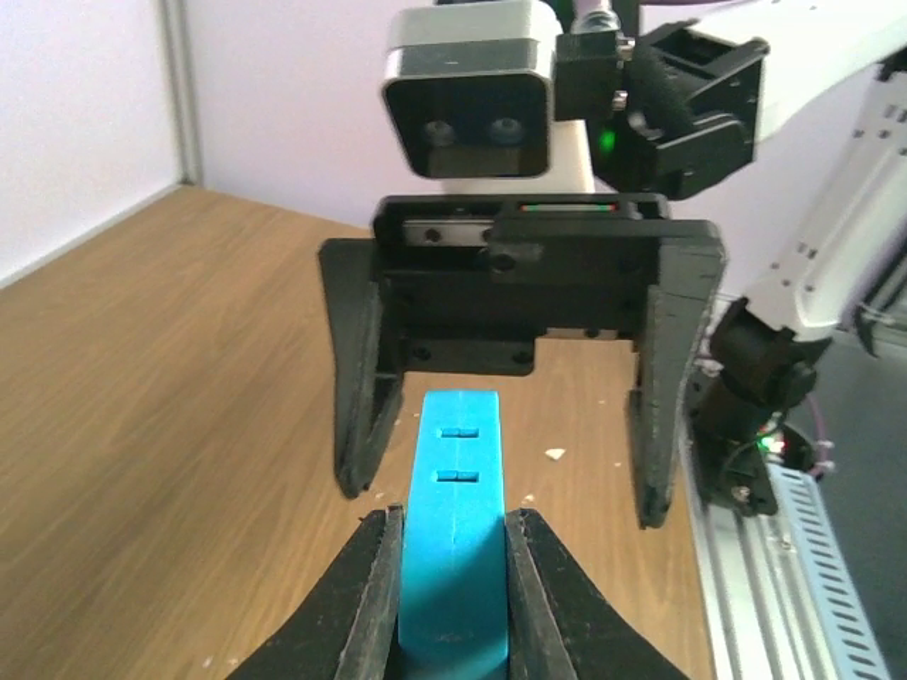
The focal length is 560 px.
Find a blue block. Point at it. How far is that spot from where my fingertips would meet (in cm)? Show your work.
Where the fingertips would meet: at (455, 545), depth ≈ 9.5 cm
Blue block: at (451, 631), depth ≈ 7.7 cm
Forward = object depth - fingertip depth = 7.7 - 9.5 = -1.8 cm
Right of the fingertips ≈ -0.1 cm
Down from the fingertips ≈ 0.6 cm
Distance = √(forward² + right² + down²) = √((-1.8)² + (-0.1)² + 0.6²) = 1.9 cm
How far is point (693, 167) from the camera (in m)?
0.251
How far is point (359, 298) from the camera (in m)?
0.170
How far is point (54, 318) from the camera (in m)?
0.545
